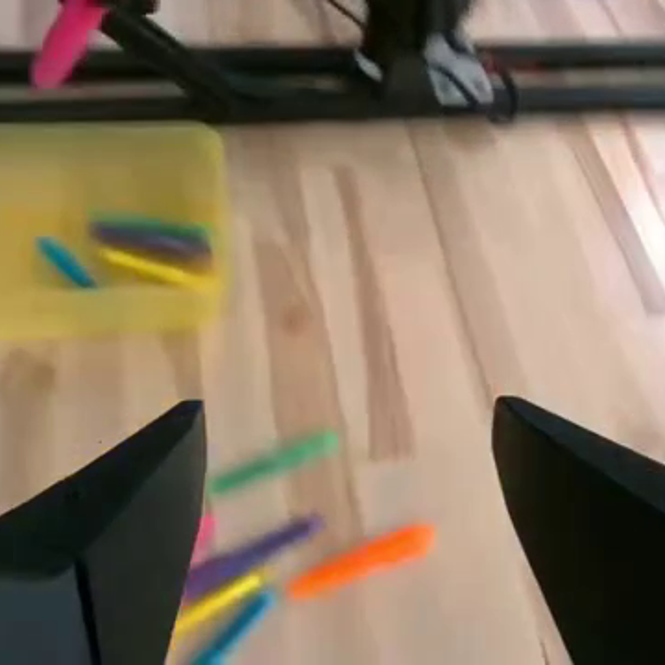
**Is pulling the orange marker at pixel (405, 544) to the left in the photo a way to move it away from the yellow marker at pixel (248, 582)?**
no

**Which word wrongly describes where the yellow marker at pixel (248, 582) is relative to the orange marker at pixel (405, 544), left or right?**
right

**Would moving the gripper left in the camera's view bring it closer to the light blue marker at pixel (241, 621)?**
yes

